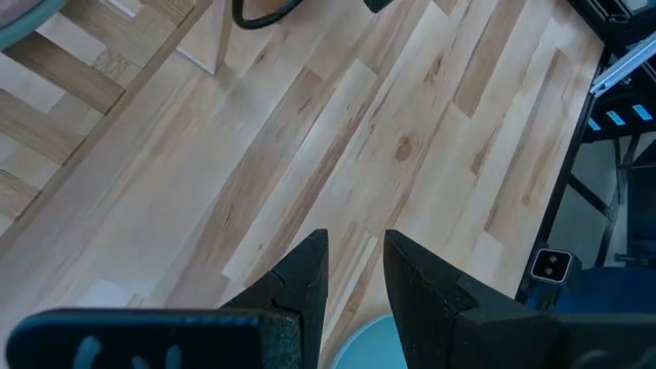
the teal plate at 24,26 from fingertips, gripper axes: Left: 11.8 centimetres; up: 6.9 centimetres; forward: 3.1 centimetres
